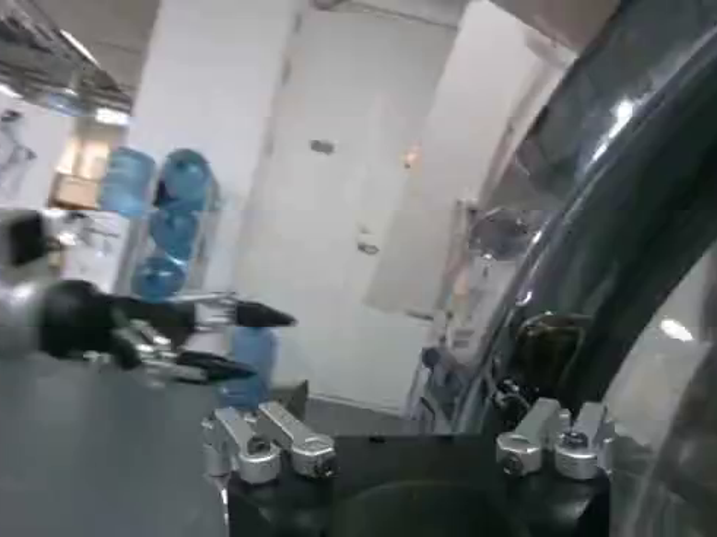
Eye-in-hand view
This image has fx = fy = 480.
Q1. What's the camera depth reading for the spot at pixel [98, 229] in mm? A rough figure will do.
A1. 3395 millimeters

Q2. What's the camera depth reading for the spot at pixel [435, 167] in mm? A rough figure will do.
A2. 1433 millimeters

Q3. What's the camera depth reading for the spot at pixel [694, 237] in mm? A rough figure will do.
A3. 187 millimeters

